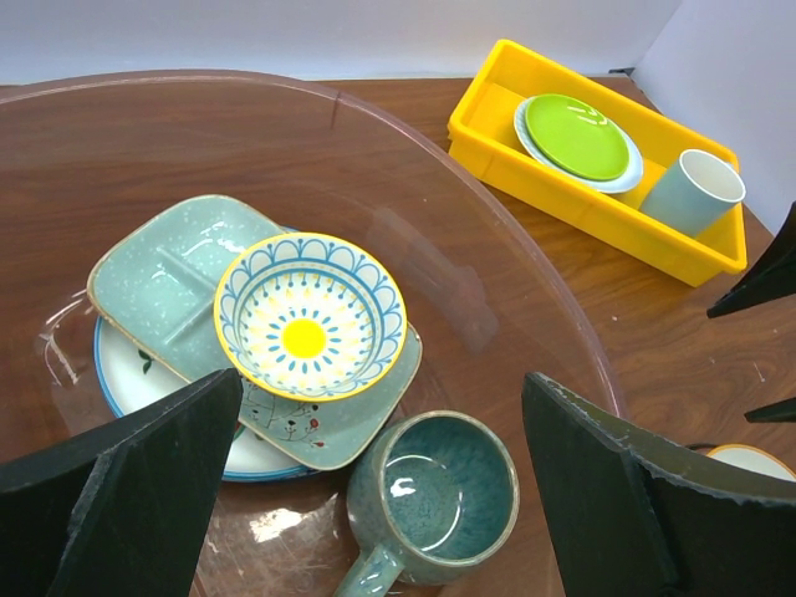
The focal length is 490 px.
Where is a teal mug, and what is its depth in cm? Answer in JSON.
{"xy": [432, 500], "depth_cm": 35.5}
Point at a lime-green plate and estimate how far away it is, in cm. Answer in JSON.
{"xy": [581, 142], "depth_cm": 62.4}
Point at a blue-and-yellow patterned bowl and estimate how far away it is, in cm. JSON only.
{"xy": [307, 310], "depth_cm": 35.5}
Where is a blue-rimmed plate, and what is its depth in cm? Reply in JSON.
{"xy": [133, 379], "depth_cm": 30.2}
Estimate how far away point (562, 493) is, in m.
0.112
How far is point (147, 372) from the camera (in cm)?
30.7
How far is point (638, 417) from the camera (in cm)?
46.6
